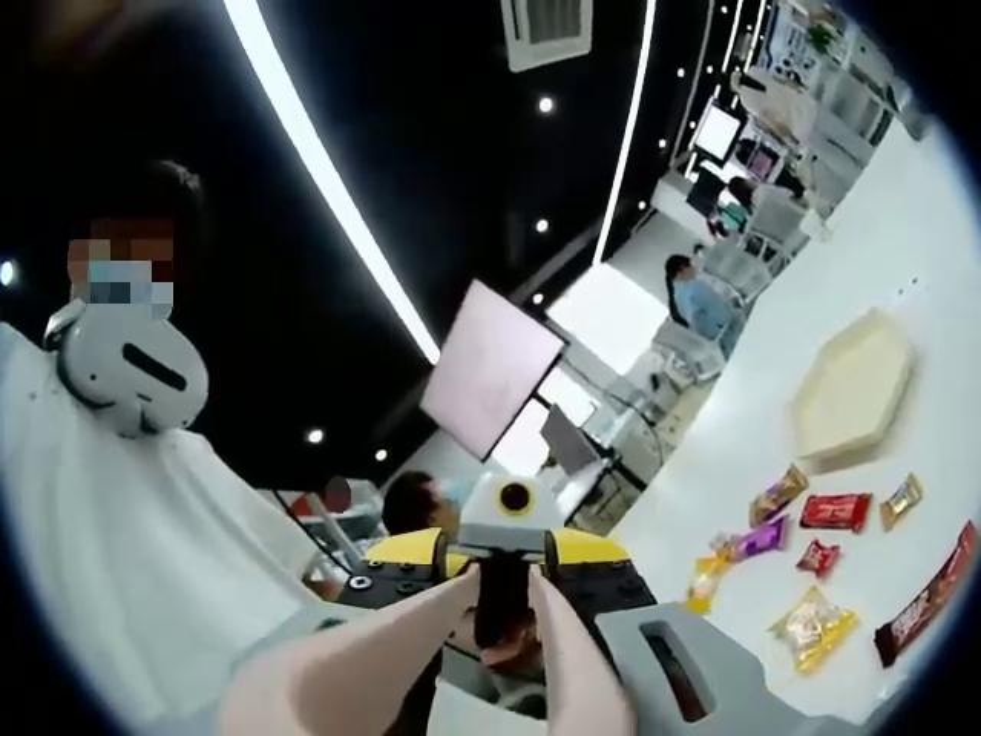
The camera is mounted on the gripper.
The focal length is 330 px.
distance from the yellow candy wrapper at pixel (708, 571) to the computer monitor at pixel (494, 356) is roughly 86.0 cm
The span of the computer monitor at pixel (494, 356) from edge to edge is 33.9 cm.
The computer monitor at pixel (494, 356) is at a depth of 103.1 cm.
